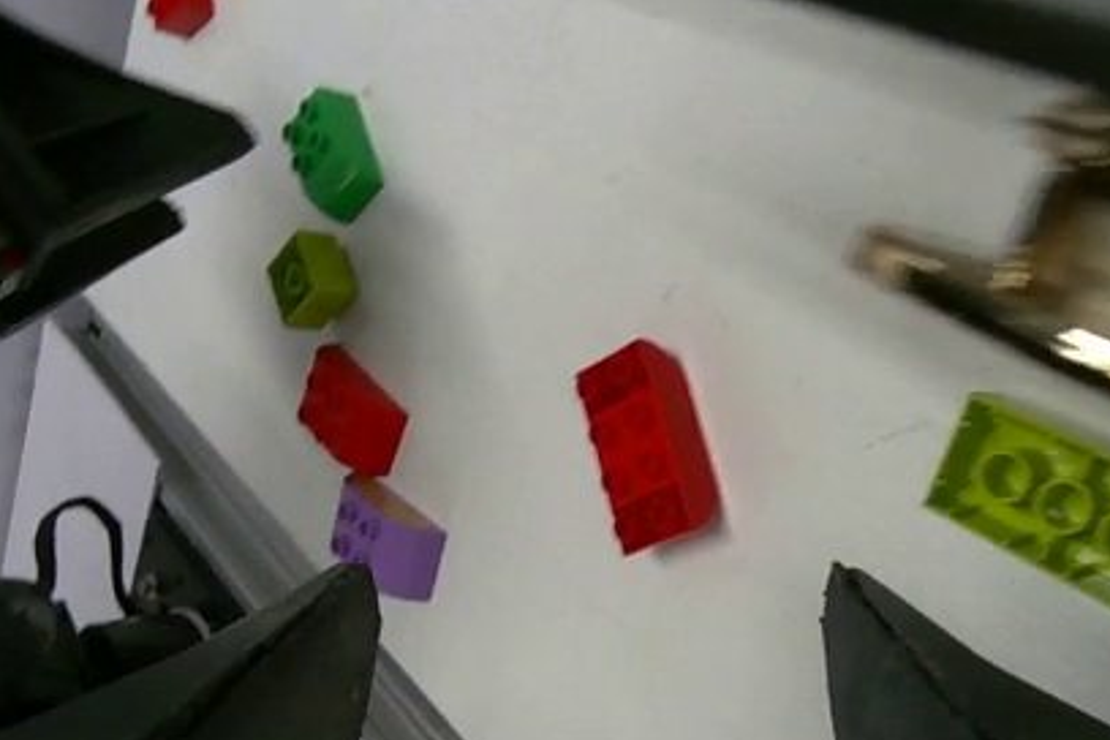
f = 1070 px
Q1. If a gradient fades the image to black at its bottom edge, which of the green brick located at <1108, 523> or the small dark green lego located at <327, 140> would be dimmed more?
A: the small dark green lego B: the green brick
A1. B: the green brick

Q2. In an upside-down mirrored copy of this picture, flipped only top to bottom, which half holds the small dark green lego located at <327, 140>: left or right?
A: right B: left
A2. B: left

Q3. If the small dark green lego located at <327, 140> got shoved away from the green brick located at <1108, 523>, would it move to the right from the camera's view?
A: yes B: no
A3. B: no

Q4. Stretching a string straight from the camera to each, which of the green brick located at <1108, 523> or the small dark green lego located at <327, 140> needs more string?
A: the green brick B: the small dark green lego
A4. B: the small dark green lego

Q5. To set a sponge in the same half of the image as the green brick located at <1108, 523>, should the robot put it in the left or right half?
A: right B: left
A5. A: right

